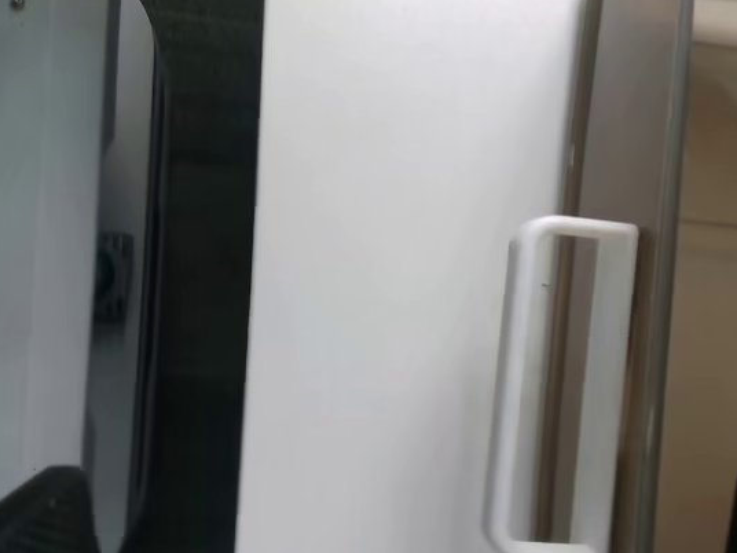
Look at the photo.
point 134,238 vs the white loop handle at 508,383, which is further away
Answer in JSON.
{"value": "point 134,238"}

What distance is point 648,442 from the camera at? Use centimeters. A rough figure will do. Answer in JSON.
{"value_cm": 22}

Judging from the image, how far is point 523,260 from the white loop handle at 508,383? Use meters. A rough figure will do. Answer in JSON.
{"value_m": 0.03}

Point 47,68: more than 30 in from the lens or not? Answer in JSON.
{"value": false}

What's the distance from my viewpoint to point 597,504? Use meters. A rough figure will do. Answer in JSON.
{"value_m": 0.24}

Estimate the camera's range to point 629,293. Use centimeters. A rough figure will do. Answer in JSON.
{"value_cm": 23}

